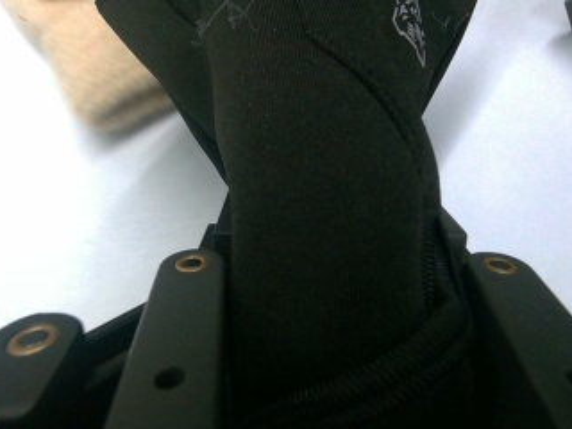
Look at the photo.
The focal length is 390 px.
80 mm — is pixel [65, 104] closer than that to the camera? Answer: no
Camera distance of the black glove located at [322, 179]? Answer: Close to 6.8 cm.
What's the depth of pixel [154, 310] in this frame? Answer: 6.5 cm, roughly.
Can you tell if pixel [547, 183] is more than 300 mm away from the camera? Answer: no
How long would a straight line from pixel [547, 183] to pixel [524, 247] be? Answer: Around 2.9 cm.
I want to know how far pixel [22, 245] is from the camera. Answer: Around 14.8 cm.
